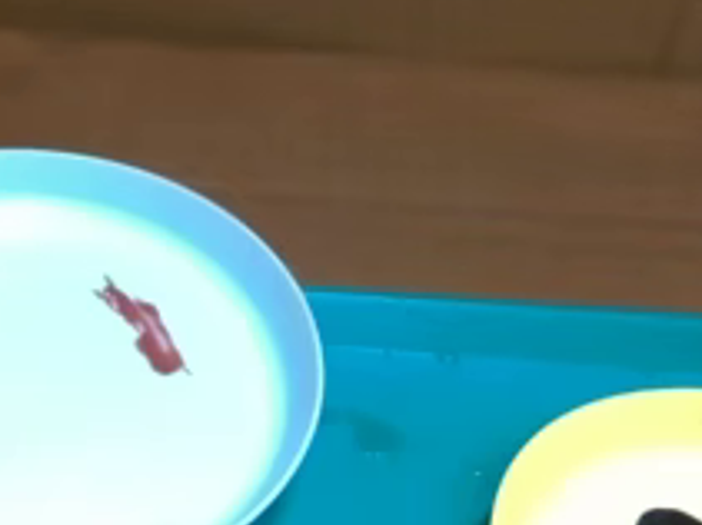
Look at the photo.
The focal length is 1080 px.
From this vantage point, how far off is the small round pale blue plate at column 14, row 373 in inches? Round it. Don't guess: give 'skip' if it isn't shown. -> 13
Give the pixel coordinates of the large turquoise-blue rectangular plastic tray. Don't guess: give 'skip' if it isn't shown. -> column 387, row 473
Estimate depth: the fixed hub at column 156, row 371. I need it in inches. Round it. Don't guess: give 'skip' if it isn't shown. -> skip
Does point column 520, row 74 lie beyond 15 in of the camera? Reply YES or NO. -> YES
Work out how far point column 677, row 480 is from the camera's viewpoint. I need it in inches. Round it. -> 14
